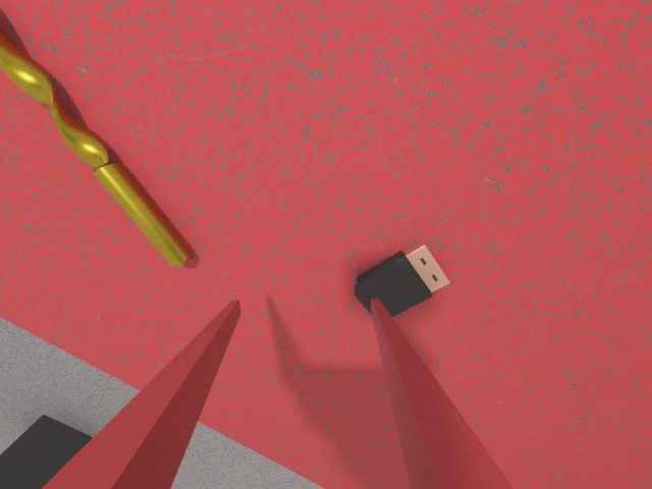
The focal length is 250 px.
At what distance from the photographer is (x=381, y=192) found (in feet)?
0.401

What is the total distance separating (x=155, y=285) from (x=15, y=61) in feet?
0.381

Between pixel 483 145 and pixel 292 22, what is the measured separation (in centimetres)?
9.4

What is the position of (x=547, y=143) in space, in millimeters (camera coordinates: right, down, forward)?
(97, -44, 108)

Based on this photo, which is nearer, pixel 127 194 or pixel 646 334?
pixel 127 194

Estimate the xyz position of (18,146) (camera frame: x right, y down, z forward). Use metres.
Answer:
(-0.155, -0.050, 0.125)

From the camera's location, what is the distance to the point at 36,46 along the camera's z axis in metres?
0.107

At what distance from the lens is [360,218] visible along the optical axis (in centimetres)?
12.8

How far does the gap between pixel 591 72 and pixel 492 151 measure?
41 mm

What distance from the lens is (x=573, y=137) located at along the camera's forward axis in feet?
0.350

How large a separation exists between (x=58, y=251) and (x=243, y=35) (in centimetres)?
16.4

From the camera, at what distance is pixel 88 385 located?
1712 millimetres

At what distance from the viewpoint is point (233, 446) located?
6.239 feet

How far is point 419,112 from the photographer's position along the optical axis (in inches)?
4.22

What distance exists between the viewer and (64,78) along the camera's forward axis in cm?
11.1

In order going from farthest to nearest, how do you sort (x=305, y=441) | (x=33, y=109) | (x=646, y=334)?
1. (x=305, y=441)
2. (x=646, y=334)
3. (x=33, y=109)

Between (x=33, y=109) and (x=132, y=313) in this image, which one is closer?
(x=33, y=109)
